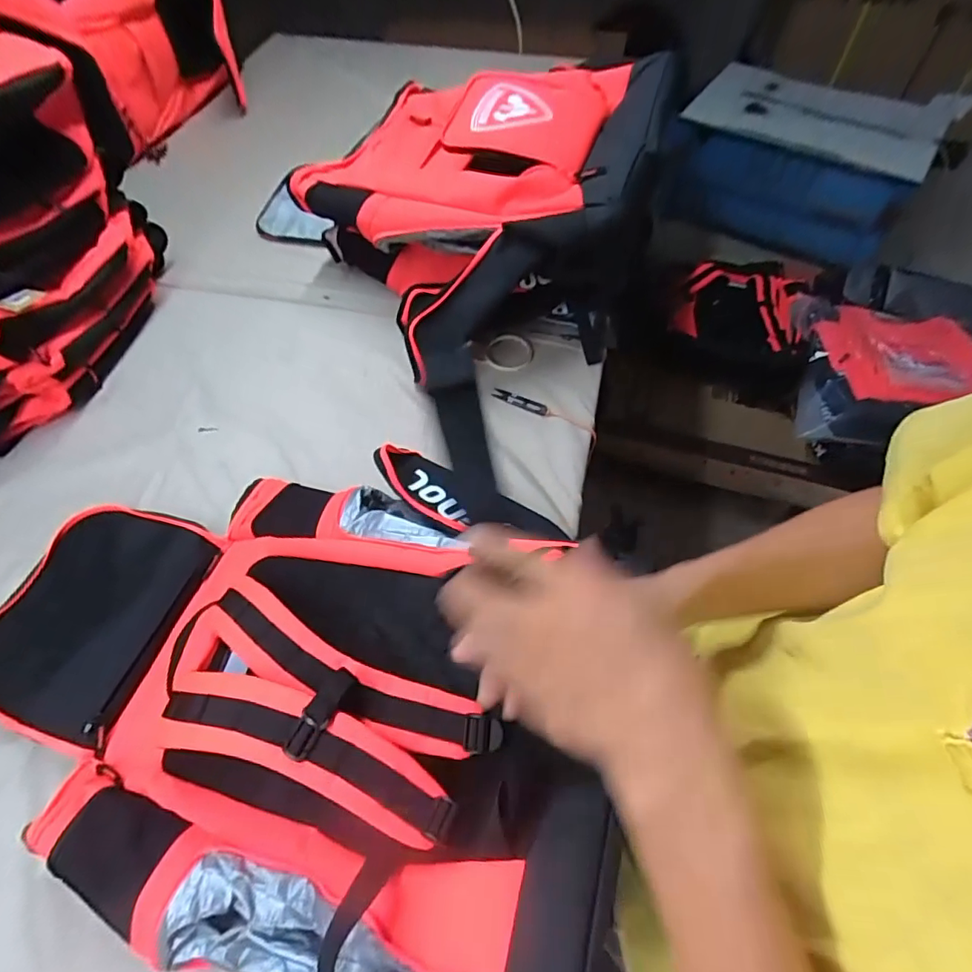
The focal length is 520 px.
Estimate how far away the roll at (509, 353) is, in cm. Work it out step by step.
Endpoints: (484, 354), (533, 354)
Real size ≈ 8.8 cm
Size in the image = 533 − 484 = 49 px
Distance = focal length × real size / size in the image = 520 × 8.8 / 49 = 93.4 cm
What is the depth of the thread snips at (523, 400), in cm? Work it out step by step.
Endpoints: (492, 391), (549, 413)
Real size ≈ 10.2 cm
Size in the image = √((549 − 492)² + (413 − 391)²) = 61 px
Distance = focal length × real size / size in the image = 520 × 10.2 / 61 = 87.0 cm
